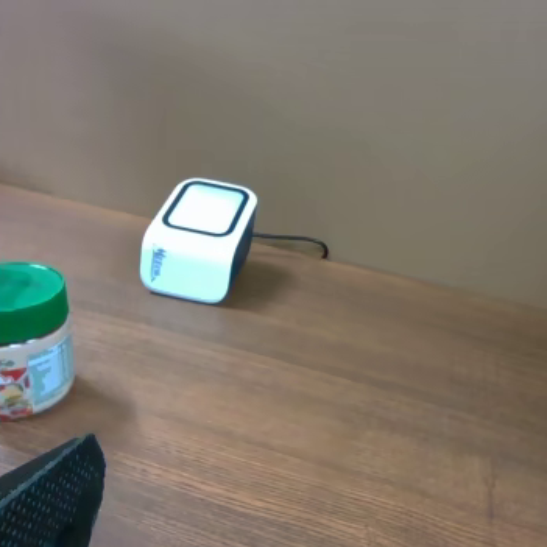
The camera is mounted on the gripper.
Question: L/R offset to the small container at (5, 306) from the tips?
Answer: left by 0.201 metres

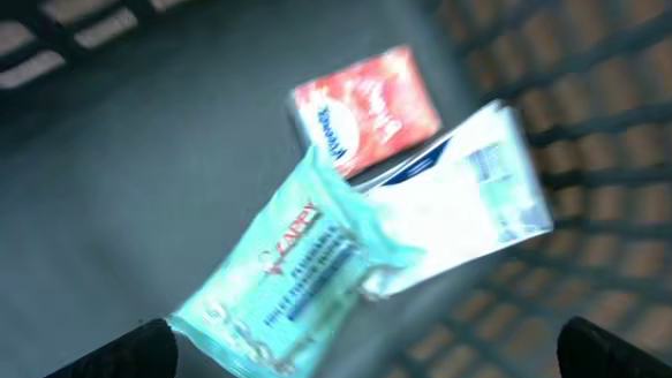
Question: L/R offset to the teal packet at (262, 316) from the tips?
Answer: left by 0.052 metres

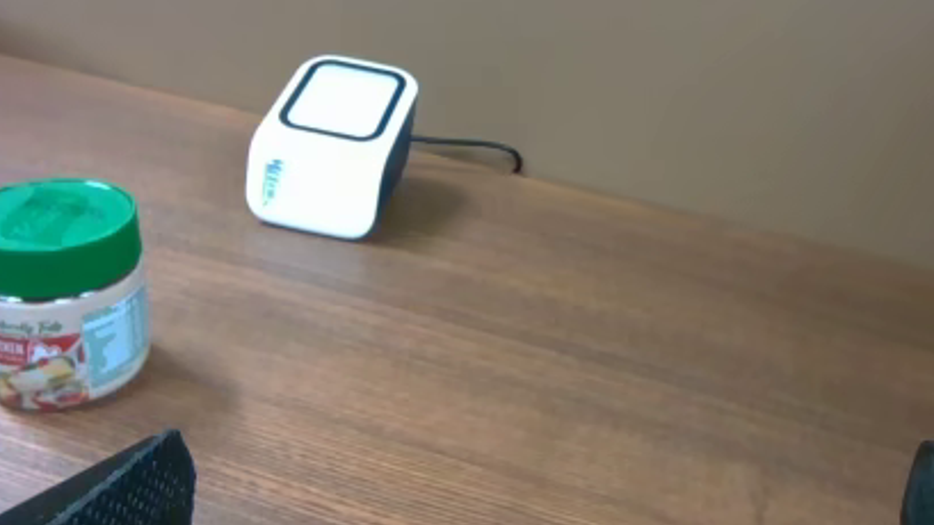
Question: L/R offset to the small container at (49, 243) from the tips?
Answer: left by 0.201 metres

